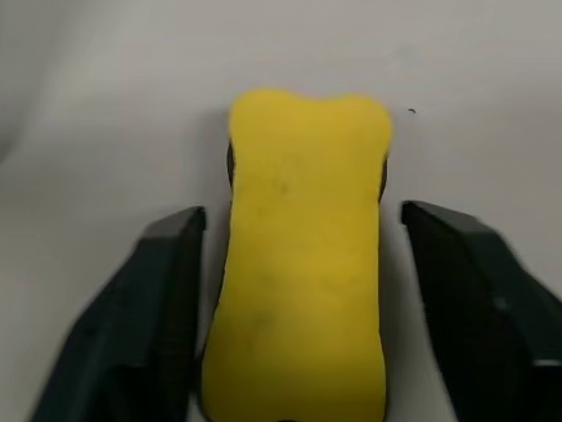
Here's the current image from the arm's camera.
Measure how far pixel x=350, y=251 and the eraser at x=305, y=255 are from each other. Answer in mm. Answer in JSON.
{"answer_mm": 8}
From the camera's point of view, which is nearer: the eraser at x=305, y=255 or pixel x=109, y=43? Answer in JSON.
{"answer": "eraser at x=305, y=255"}
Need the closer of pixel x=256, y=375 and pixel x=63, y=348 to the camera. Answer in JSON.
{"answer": "pixel x=63, y=348"}
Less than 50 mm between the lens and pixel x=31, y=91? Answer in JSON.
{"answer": false}
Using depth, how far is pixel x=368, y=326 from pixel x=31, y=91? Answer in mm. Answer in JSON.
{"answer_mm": 88}
